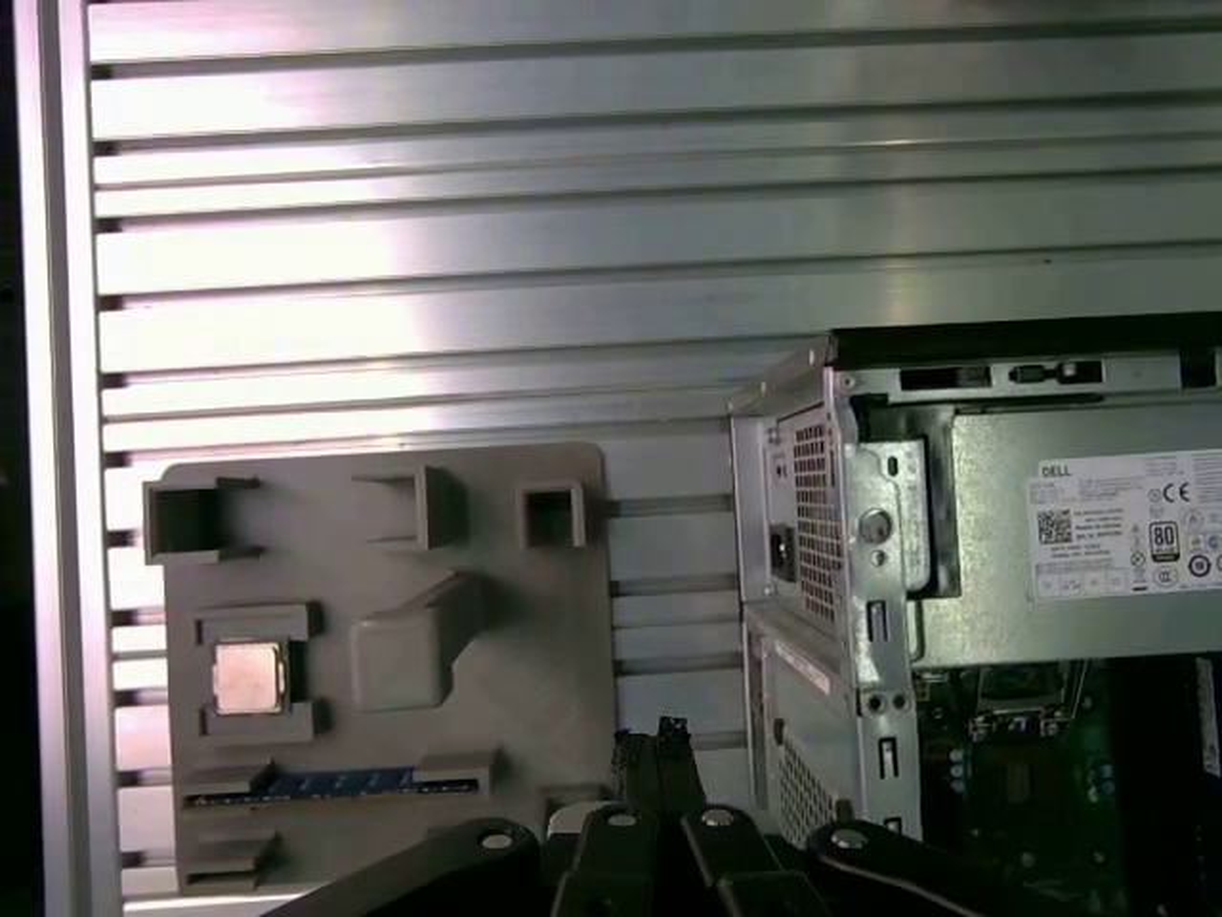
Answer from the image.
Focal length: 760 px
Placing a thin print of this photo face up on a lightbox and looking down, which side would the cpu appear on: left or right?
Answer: left
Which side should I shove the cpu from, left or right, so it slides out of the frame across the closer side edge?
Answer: right
